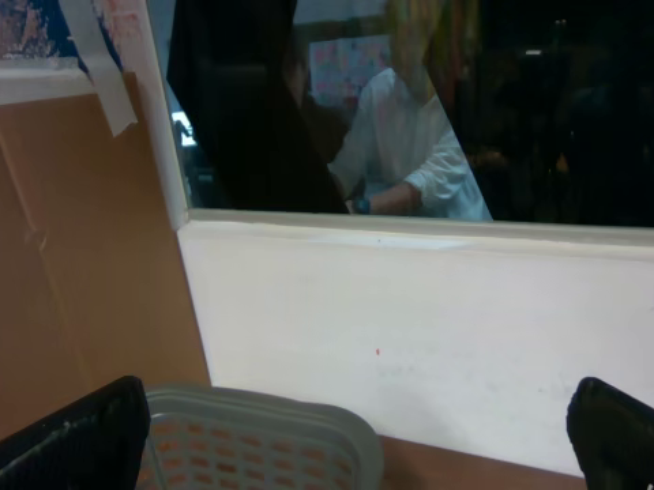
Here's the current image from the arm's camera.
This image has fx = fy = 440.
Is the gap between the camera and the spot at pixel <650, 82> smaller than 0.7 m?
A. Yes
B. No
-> A.
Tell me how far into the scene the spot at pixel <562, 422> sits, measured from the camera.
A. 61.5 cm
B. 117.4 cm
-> A.
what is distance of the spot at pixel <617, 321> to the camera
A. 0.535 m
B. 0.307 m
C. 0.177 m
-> A.
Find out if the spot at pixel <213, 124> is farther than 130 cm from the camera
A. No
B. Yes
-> A.
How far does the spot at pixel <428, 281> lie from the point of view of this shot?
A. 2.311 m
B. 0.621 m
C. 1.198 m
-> B.
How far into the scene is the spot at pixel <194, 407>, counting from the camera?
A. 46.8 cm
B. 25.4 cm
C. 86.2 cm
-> A.
